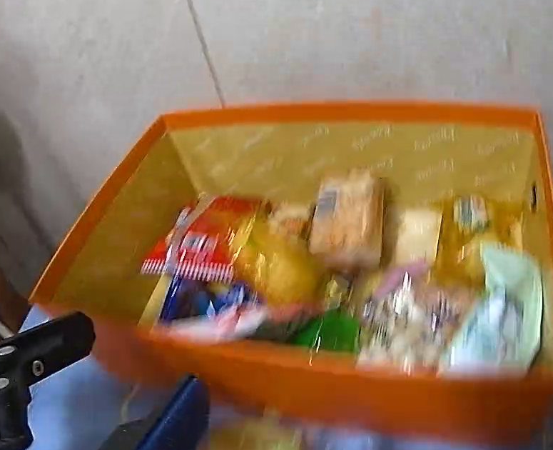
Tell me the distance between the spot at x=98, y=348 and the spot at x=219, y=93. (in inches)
8.9 inches.
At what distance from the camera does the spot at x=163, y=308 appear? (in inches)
13.9 inches.
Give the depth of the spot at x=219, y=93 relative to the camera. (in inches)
14.6 inches.
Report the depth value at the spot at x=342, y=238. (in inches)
12.3 inches.
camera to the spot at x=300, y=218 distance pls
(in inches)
15.6 inches.
